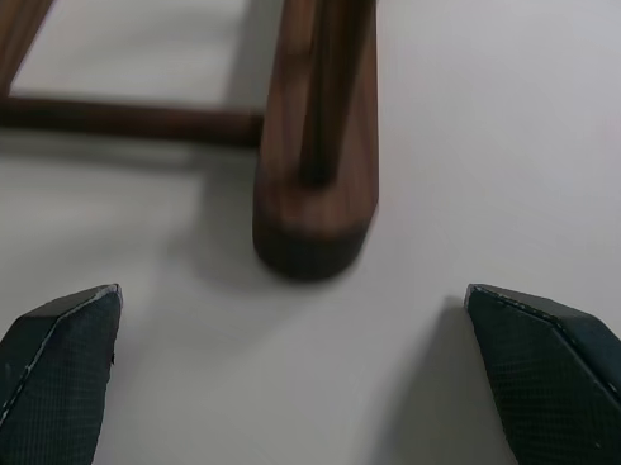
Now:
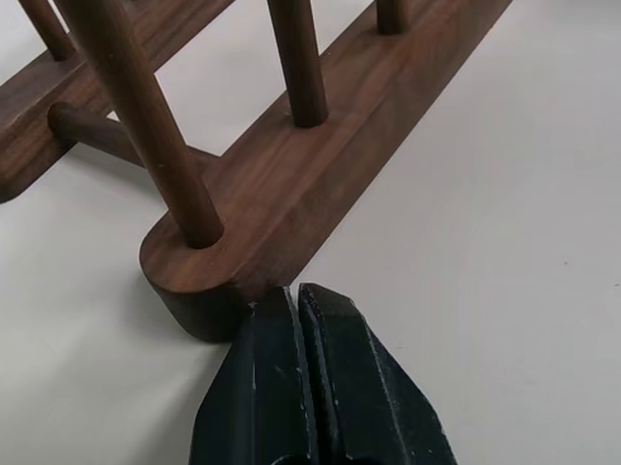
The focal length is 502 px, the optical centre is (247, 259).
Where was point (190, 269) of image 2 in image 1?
moved
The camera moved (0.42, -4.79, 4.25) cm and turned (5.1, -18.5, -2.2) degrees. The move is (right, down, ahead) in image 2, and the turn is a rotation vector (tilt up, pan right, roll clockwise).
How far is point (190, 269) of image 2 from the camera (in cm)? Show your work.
Match in image 1: it moved, so can't triangulate
Depth by eye ≈ 9.1 cm
